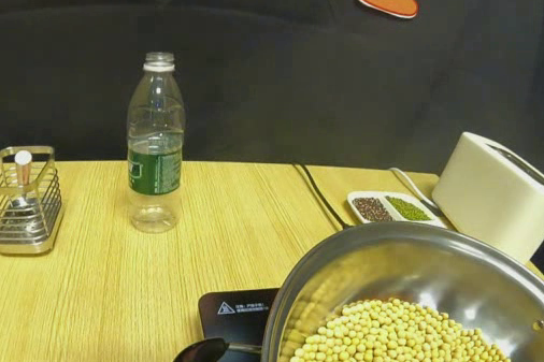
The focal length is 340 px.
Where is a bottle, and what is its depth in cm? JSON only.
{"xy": [154, 107], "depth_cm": 34.3}
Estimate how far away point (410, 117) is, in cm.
64.1
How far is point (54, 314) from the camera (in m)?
0.29
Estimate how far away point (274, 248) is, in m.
0.41
